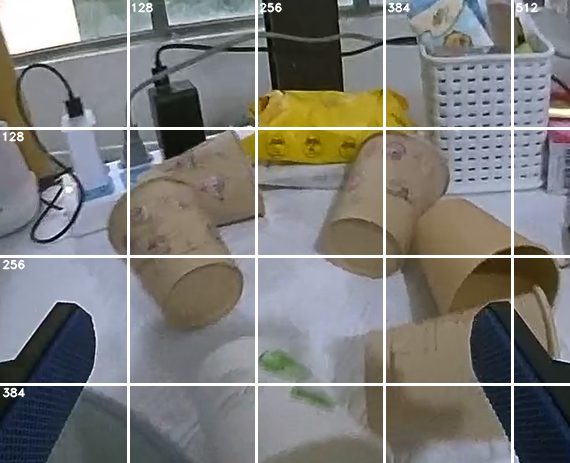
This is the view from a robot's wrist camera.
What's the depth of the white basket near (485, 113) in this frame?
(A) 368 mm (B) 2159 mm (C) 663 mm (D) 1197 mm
(A)
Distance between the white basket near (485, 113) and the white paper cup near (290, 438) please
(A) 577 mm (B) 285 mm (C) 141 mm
(B)
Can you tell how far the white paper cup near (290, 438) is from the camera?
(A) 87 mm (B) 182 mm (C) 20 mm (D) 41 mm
(B)
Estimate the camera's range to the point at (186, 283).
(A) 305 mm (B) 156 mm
(A)
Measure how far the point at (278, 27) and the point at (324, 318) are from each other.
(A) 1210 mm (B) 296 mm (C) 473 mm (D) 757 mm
(B)
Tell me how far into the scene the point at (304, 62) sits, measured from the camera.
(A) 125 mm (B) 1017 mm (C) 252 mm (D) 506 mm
(D)
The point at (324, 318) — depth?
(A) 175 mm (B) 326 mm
(B)
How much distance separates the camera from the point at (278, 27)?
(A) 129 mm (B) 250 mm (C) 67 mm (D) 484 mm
(D)
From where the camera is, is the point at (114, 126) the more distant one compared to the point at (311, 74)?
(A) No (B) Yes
(A)
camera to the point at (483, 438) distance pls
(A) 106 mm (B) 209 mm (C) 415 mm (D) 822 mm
(B)
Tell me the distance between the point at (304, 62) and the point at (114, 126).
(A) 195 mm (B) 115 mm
(A)
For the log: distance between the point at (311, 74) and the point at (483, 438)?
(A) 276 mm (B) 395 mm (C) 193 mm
(B)
